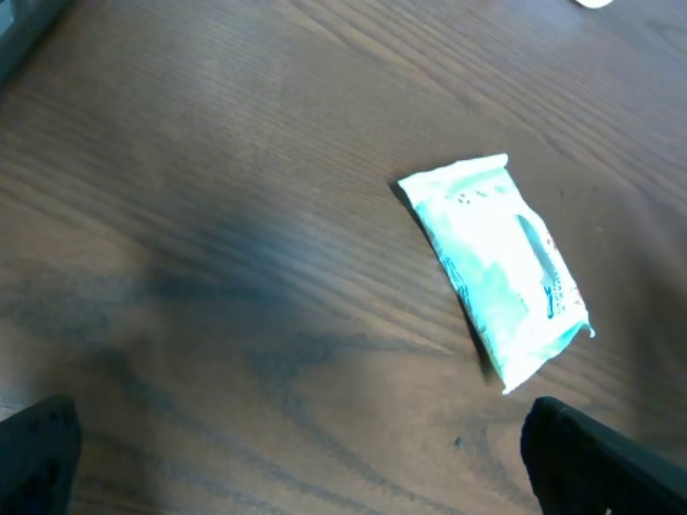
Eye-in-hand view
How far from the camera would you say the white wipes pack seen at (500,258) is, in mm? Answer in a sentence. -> Seen from the camera, the white wipes pack seen at (500,258) lies at a depth of 244 mm.
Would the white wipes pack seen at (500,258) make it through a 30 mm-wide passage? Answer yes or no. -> no
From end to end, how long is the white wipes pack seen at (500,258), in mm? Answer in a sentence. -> The estimate for the length of the white wipes pack seen at (500,258) is 119 mm.
